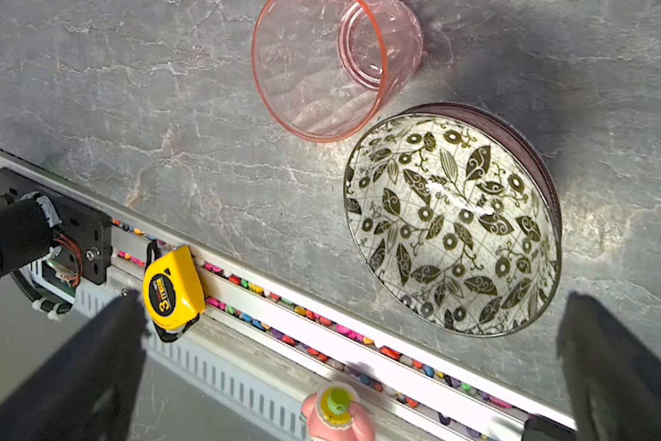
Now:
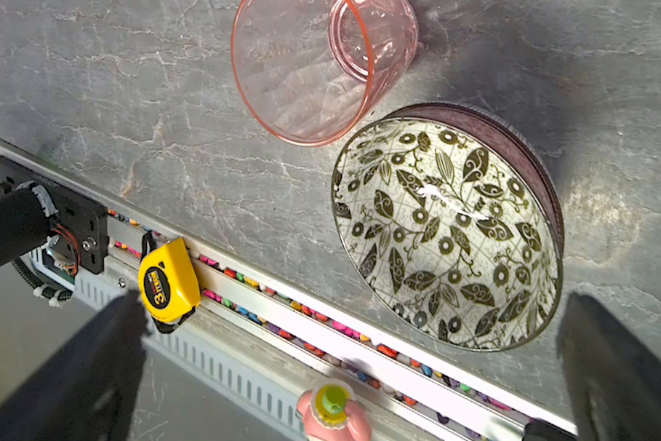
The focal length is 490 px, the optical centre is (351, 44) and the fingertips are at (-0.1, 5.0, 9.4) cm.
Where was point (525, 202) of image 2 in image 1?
[524, 197]
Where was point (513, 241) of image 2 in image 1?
[514, 234]
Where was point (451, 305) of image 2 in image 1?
[455, 296]
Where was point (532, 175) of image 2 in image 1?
[533, 168]
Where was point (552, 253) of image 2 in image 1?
[551, 239]
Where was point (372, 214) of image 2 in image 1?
[380, 211]
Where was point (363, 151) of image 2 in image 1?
[374, 148]
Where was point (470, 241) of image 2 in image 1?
[473, 237]
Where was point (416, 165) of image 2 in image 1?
[422, 165]
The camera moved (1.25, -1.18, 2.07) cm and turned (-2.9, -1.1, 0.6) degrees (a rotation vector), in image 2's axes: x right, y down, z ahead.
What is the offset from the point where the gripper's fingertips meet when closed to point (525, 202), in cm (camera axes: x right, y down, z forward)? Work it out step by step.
Match in image 1: (524, 197)
Lens distortion: small
Without the rotation = (524, 197) rotated by (2.9, 1.1, -0.6) degrees = (534, 169)
Disparity in y = 169 - 202 = -33 px
Pixels from centre = 169 - 44 = 125 px
Depth = (focal length · move down - pixels from centre · move ahead) / disparity = (490 · (-1.18) - 125 · 2.07) / (-33) = (-578.2 - 258.75) / (-33) = -836.95 / (-33) = 25.4 cm
Right of the camera ≈ 9.0 cm
Down from the camera ≈ 7.7 cm
From the fingertips = (right, down, depth) - fingertips = (9.0, 7.7, 25.4) - (-0.1, 5.0, 9.4) = (9.1, 2.7, 16.0) cm
Would the fingertips close on that exact spot? no
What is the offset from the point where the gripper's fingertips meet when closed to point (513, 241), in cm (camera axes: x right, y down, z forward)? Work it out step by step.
Match in image 1: (514, 234)
Lens distortion: small
Without the rotation = (514, 234) rotated by (2.9, 1.1, -0.6) degrees = (523, 205)
Disparity in y = 205 - 241 = -36 px
Pixels from centre = 205 - 44 = 161 px
Depth = (focal length · move down - pixels from centre · move ahead) / disparity = (490 · (-1.18) - 161 · 2.07) / (-36) = (-578.2 - 333.27) / (-36) = -911.47 / (-36) = 25.3 cm
Right of the camera ≈ 8.4 cm
Down from the camera ≈ 9.5 cm
From the fingertips = (right, down, depth) - fingertips = (8.4, 9.5, 25.3) - (-0.1, 5.0, 9.4) = (8.5, 4.5, 15.9) cm
Would the fingertips close on that exact spot? no
